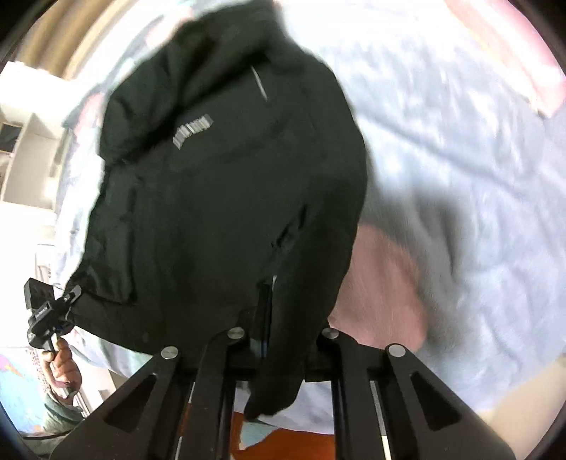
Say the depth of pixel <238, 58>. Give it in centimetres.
Around 21.0 centimetres
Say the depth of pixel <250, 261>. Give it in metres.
Around 0.203 metres
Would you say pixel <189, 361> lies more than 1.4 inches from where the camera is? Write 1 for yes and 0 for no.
1
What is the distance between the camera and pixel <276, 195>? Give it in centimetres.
Around 19.7 centimetres
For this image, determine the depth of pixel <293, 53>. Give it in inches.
Around 7.8 inches
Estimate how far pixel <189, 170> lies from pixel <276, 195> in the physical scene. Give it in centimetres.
Around 12.5 centimetres
